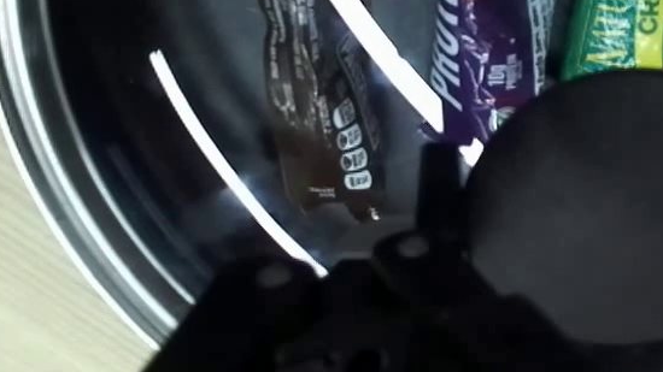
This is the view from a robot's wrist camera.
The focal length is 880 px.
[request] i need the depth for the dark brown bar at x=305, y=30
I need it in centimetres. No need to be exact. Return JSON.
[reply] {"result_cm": 24}
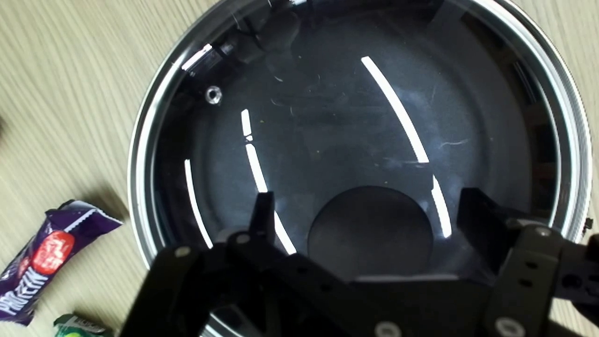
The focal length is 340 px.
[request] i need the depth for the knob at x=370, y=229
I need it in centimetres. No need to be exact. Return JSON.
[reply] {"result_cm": 15}
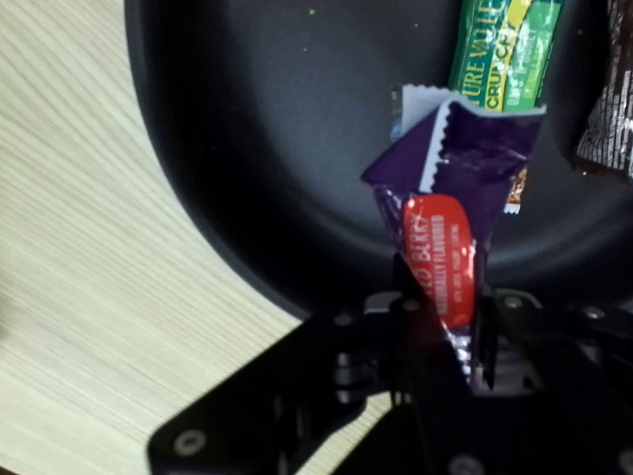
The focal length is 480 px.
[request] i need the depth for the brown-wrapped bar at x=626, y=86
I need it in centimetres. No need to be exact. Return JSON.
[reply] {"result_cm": 20}
